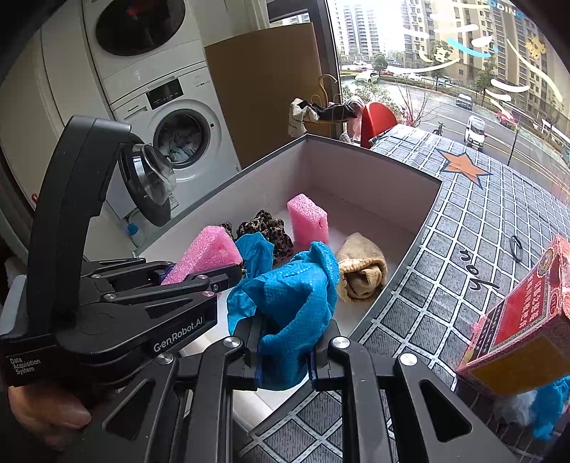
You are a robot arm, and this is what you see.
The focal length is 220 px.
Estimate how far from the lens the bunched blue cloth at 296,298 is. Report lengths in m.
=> Roughly 0.087 metres.
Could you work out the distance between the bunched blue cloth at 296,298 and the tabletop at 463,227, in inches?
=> Roughly 12.7 inches.
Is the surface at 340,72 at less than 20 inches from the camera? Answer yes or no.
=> No.
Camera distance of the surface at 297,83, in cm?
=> Roughly 93.6 centimetres.
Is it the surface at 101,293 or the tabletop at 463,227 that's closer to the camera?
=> The surface at 101,293.
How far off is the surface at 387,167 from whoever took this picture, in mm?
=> Roughly 237 millimetres.
